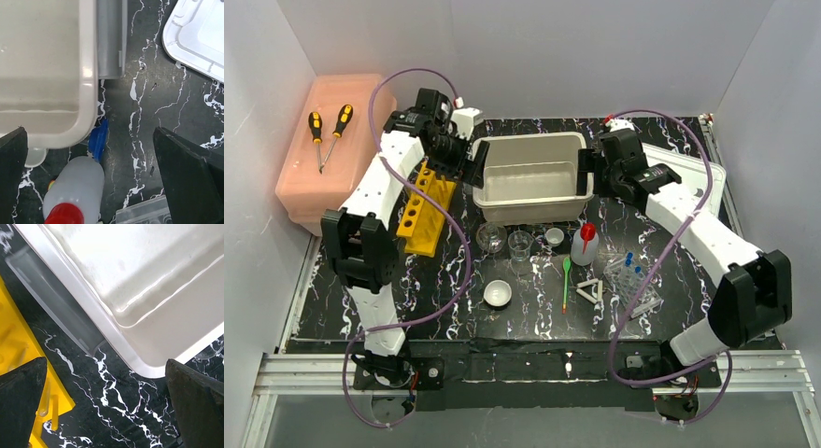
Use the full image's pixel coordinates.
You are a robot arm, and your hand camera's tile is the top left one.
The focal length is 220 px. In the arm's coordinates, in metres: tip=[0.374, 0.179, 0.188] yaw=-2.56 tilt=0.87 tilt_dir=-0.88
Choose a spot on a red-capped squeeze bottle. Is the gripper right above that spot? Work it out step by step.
Red-capped squeeze bottle: pixel (76, 193)
Going straight down, the gripper lands at: (86, 125)
Gap right in the picture ≈ -0.019 m
Gap up in the picture ≈ -0.074 m
Picture right, in the arm's axes = (cos(yaw), sin(yaw)) = (cos(-2.56), sin(-2.56)) = (-0.836, -0.549)
Picture up, in the arm's axes = (-sin(yaw), cos(yaw)) = (0.549, -0.836)
Move = gap right * picture right + gap up * picture up = -0.019 * (-0.836, -0.549) + (-0.074) * (0.549, -0.836) = (-0.025, 0.072) m
New position = tip + move = (0.374, 0.179) + (-0.025, 0.072) = (0.349, 0.251) m
Length of the move = sqrt((-0.025)^2 + 0.072^2) = 0.076 m
Lined up (within 0.02 m)? 0.076 >= 0.02, so no
